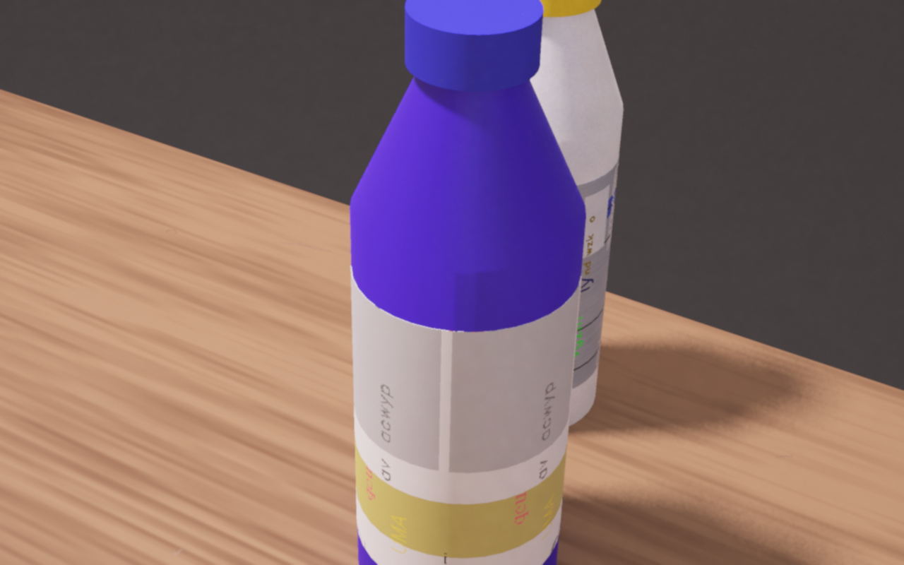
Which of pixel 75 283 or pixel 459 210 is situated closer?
pixel 459 210

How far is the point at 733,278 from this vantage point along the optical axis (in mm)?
1976

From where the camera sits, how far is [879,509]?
41.4cm

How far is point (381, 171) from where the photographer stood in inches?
12.42

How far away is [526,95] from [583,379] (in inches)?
5.90

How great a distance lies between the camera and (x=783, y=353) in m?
0.478

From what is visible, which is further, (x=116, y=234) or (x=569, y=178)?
(x=116, y=234)

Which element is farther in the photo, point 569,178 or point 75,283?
point 75,283

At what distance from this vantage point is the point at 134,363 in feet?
1.529

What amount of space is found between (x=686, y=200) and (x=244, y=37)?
95.3 cm

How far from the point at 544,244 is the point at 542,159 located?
1.9 centimetres

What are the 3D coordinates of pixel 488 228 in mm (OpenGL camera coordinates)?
(8, 12, -306)

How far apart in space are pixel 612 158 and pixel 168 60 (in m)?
2.246

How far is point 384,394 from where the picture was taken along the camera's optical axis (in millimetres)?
336

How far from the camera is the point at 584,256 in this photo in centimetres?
40.8

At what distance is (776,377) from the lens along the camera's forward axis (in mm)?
467

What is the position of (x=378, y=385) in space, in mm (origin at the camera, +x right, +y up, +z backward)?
(-18, -25, -336)
